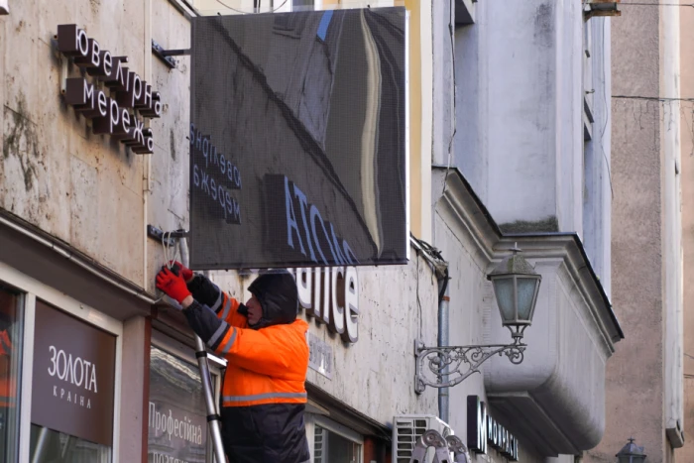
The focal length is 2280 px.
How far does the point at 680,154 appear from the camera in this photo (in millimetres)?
55916

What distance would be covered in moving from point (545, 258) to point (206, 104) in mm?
13951

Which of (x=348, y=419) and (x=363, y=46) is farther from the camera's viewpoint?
(x=348, y=419)

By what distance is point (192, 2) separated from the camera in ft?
40.1

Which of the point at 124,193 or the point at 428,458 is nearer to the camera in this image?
the point at 124,193

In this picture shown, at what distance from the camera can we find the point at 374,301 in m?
17.3

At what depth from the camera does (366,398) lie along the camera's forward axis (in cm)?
1703

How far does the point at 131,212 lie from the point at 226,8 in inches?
89.2

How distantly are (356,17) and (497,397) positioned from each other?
13882 millimetres

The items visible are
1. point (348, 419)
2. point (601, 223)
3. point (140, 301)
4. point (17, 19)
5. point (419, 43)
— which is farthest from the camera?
point (601, 223)

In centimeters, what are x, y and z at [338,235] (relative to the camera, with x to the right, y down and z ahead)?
(-4, 2, 1048)

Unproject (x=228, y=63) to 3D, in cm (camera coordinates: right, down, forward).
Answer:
(-56, -79, 1070)

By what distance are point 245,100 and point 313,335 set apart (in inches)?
165

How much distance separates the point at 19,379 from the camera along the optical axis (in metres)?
9.17

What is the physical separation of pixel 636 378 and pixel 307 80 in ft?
104

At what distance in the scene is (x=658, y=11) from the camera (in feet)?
143

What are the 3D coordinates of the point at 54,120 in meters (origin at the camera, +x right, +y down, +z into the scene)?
(-1.19, -0.45, 9.26)

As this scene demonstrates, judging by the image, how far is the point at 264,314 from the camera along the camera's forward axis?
1058 cm

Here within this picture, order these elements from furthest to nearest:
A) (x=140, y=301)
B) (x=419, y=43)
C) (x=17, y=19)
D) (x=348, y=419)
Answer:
(x=419, y=43) → (x=348, y=419) → (x=140, y=301) → (x=17, y=19)

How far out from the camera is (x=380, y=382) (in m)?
17.6

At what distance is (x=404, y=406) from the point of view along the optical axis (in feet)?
62.0

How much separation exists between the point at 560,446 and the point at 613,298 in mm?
11510

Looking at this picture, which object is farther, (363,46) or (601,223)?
(601,223)
